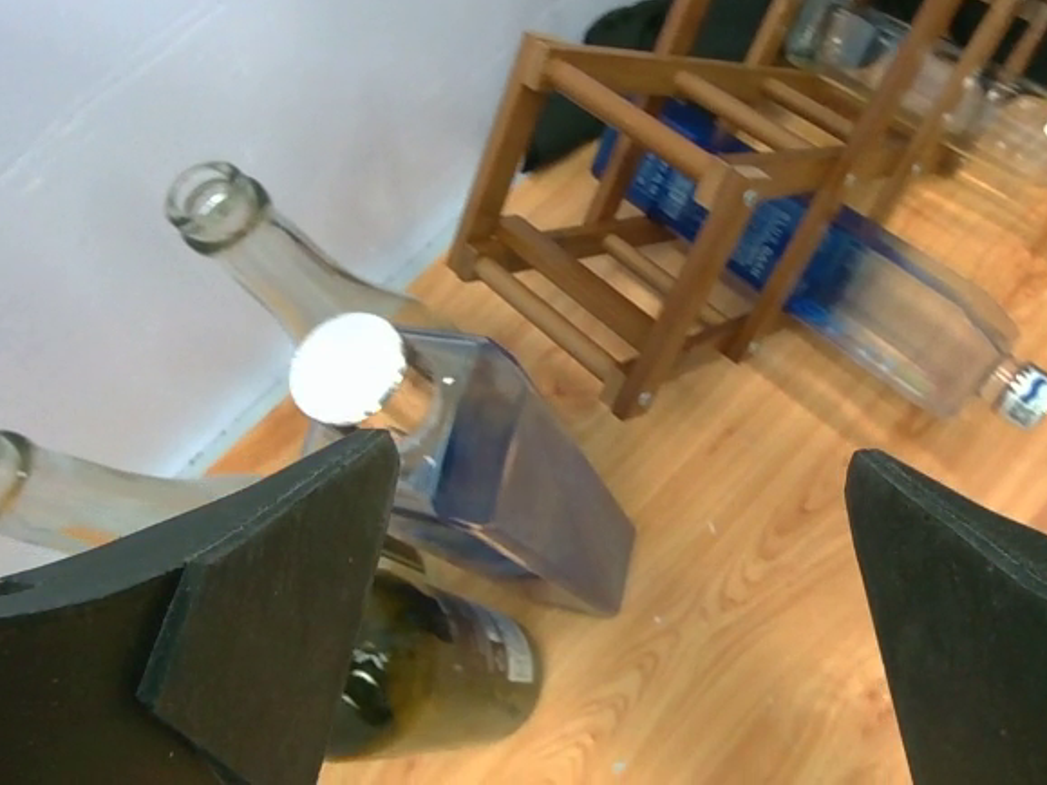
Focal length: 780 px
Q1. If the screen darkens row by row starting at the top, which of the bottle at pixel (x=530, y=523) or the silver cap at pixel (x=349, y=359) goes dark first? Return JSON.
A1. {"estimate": "the silver cap"}

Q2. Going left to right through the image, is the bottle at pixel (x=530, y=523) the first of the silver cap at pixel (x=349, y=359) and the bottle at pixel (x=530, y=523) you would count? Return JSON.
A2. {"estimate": "no"}

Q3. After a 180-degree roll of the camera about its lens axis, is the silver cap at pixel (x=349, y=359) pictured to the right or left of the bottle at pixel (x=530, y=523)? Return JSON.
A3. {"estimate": "right"}

